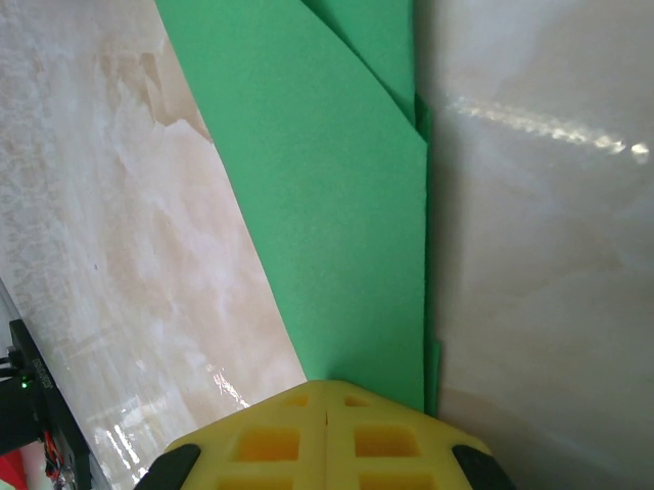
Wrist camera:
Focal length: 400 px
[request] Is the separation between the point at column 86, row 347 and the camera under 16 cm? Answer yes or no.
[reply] no
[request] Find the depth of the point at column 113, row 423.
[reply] about 23.4 cm
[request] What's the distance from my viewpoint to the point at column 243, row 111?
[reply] about 9.0 cm
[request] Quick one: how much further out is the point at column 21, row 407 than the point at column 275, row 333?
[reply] about 23.9 cm
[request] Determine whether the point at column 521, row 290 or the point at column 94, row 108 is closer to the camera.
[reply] the point at column 521, row 290
